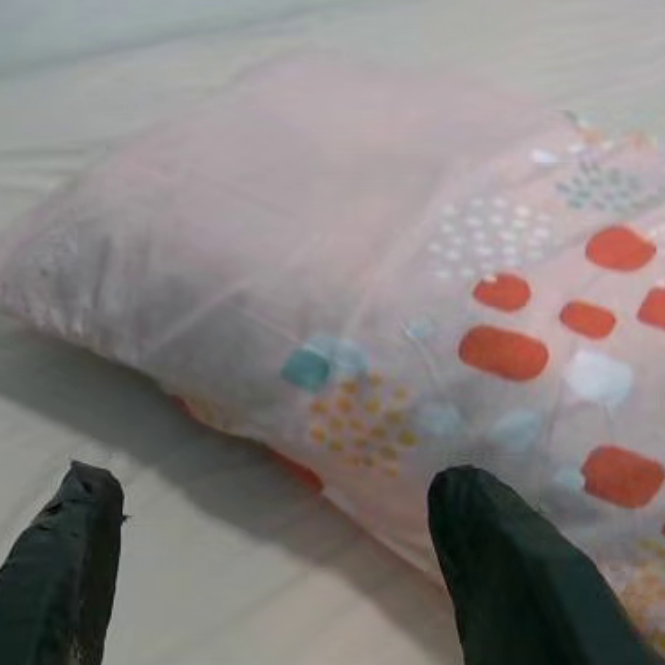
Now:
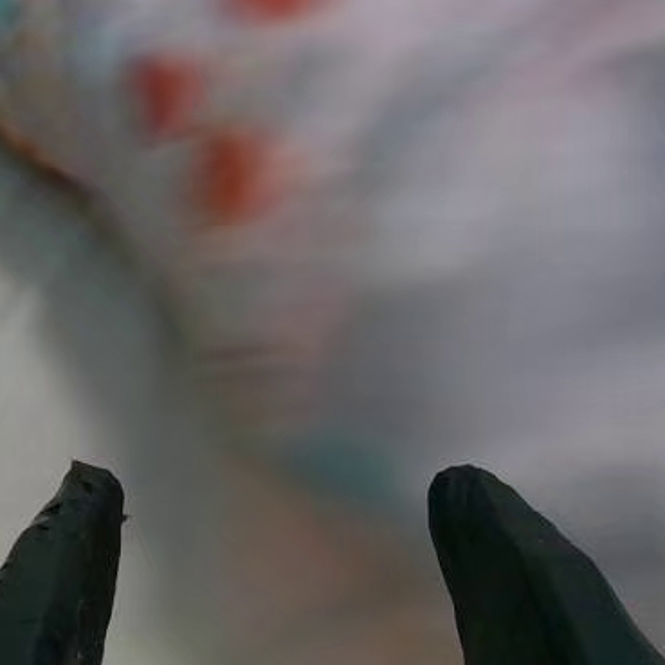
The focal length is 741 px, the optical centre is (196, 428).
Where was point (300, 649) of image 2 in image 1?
out of view
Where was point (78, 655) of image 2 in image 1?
on the gripper
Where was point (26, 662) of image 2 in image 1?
on the gripper
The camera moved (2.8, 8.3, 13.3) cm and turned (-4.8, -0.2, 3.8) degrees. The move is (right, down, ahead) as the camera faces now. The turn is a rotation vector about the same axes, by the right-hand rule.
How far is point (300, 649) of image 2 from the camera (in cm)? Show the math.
In image 1: out of view, so can't triangulate
Depth ≈ 25.2 cm
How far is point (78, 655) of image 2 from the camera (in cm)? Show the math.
In image 1: it moves with the camera, so can't triangulate
Depth ≈ 7.8 cm
